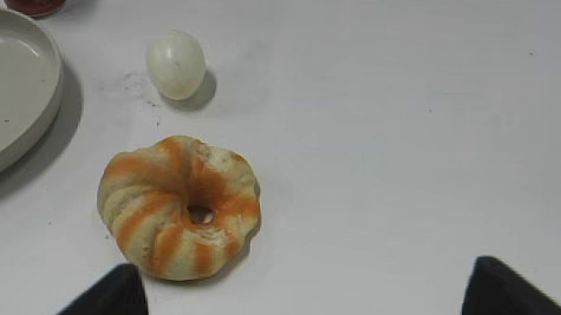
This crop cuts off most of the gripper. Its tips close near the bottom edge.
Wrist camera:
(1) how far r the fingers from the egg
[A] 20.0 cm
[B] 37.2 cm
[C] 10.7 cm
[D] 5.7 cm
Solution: B
